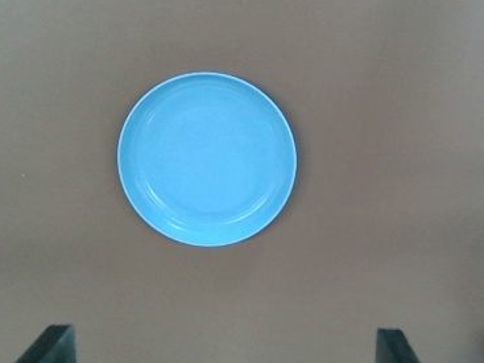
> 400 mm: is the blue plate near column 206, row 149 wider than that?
no
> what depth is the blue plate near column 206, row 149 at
0.584 m
